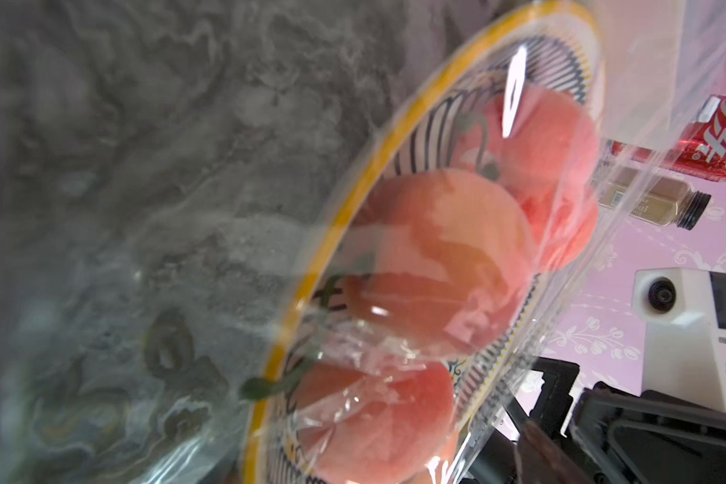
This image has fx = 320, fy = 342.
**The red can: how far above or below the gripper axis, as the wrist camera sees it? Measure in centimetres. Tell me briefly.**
Around 5.0 cm up, I think.

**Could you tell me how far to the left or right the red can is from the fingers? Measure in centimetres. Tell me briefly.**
Just about 28.4 cm to the right.

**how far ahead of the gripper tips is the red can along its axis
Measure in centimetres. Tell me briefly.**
Around 22.2 cm to go.

